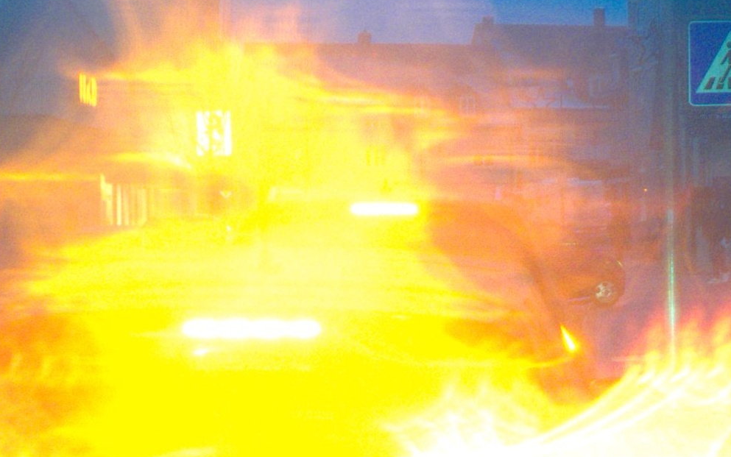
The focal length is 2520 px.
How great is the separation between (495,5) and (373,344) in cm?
1760

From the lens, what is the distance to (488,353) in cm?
477

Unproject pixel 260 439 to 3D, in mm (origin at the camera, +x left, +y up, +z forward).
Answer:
(190, -382, 4601)

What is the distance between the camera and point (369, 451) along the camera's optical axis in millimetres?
4470

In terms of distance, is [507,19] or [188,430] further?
[507,19]

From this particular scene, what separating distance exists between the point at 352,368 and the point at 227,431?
289 mm

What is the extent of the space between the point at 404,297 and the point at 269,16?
48.0 m

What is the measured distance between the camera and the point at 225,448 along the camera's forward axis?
14.7 ft

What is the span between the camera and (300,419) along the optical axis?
464 centimetres

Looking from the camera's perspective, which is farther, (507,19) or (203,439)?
(507,19)

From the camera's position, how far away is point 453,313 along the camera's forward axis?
491 centimetres

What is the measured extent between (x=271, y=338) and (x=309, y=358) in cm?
9

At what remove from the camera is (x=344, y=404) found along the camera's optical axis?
182 inches

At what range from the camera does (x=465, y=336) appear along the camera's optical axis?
4.84 metres

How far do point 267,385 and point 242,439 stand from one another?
0.45 feet

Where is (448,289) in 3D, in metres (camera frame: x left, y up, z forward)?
(-0.17, -0.13, 5.20)

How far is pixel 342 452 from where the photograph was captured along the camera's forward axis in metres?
4.67

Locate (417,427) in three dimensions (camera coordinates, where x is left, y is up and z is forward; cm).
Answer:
(-9, -36, 453)

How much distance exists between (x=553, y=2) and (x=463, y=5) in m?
0.85

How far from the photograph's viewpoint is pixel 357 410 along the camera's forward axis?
4599 millimetres
